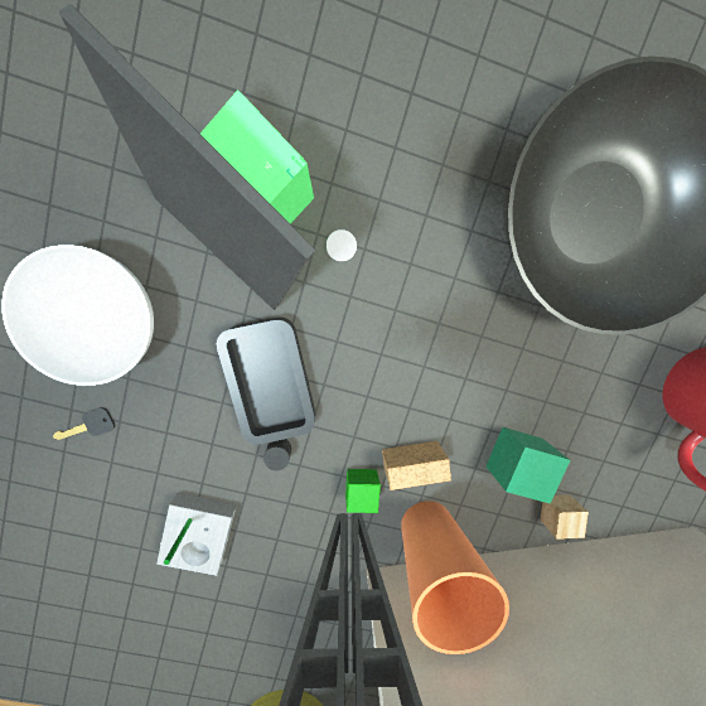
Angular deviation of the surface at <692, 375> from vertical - 5 degrees
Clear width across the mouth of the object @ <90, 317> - 9.8 centimeters
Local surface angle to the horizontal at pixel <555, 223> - 1 degree
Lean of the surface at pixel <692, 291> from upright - 29 degrees
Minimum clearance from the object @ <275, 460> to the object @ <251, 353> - 0.5 centimeters
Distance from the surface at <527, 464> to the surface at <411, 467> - 9.7 centimeters
